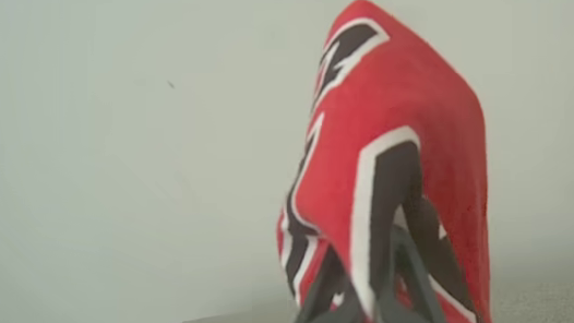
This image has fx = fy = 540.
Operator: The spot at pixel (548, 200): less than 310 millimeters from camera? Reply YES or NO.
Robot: NO.
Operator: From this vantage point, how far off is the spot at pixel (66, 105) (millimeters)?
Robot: Depth: 720 millimeters.
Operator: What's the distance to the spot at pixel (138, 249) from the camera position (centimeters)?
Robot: Looks like 82.1 centimeters.
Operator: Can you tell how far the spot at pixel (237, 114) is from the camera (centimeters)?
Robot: 59.4 centimeters.
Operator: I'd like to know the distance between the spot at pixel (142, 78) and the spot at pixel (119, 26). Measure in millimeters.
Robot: About 55 millimeters apart.
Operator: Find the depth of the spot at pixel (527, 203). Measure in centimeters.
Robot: Approximately 47.2 centimeters.
